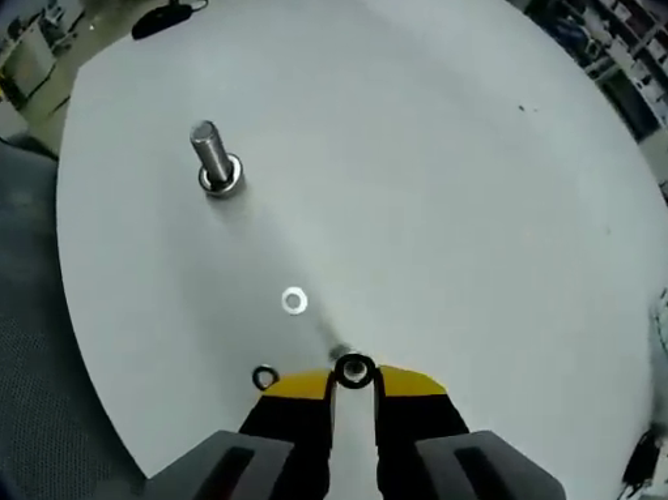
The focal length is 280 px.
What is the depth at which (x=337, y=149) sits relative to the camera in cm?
23.1

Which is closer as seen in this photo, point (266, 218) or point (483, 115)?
point (266, 218)

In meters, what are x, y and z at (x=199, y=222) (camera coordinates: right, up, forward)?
(-0.107, 0.022, 0.201)

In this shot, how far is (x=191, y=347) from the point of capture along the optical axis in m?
0.17

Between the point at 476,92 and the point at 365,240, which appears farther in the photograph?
the point at 476,92

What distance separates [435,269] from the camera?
0.21 m

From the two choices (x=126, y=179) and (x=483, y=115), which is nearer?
(x=126, y=179)

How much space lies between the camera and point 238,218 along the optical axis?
205 mm

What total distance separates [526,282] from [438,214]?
0.11 m

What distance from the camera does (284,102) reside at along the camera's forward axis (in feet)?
0.79

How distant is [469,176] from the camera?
240 mm

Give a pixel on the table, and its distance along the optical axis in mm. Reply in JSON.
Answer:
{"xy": [493, 196], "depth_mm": 238}

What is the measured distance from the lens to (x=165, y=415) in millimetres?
156

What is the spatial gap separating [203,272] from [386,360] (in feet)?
0.49

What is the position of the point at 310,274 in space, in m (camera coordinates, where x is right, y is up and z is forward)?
(-0.017, -0.018, 0.200)

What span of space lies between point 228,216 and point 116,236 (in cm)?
11.1

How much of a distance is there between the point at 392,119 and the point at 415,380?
0.24 metres

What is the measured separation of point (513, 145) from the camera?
0.867ft
